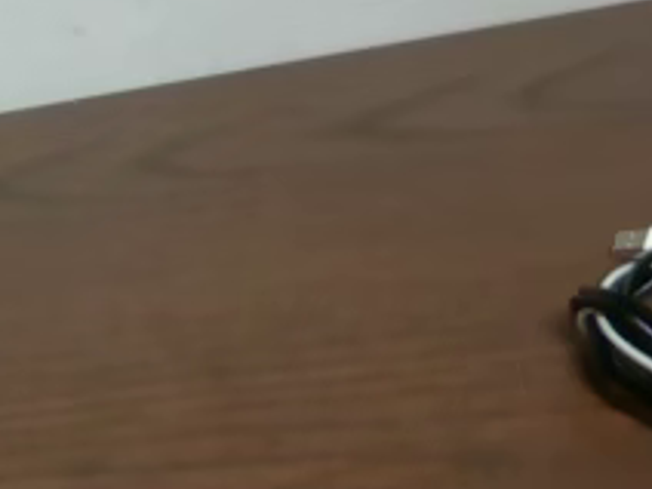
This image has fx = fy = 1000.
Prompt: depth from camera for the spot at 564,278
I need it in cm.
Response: 42.8cm

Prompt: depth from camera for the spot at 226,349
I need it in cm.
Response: 39.1cm

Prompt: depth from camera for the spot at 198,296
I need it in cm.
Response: 42.2cm

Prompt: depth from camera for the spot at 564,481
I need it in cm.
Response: 33.5cm

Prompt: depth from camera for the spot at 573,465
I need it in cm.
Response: 34.1cm

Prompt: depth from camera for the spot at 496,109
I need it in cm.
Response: 56.1cm

